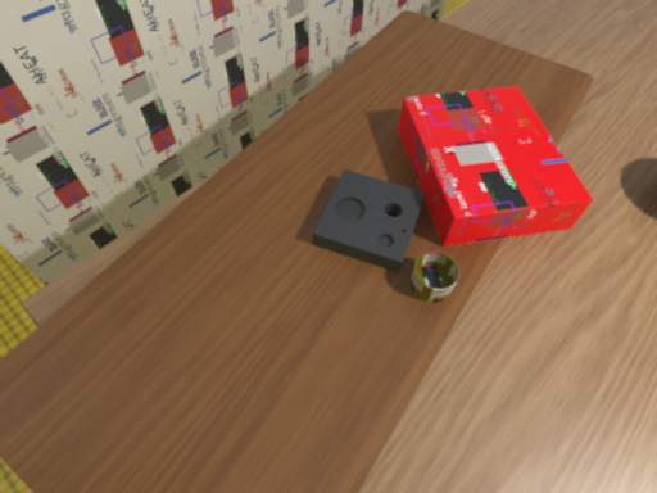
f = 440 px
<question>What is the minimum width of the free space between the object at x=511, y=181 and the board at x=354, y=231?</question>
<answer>~0.4 centimetres</answer>
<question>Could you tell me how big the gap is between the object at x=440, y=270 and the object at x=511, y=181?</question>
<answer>~2.5 centimetres</answer>
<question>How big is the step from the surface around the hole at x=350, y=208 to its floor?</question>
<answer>~0.4 centimetres</answer>
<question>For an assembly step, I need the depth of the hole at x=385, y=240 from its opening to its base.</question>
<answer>~0.4 centimetres</answer>
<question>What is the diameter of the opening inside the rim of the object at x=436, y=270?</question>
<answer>~3.5 centimetres</answer>
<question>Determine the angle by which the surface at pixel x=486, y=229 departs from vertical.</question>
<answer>~0 degrees</answer>
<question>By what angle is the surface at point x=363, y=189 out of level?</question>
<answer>~0 degrees</answer>
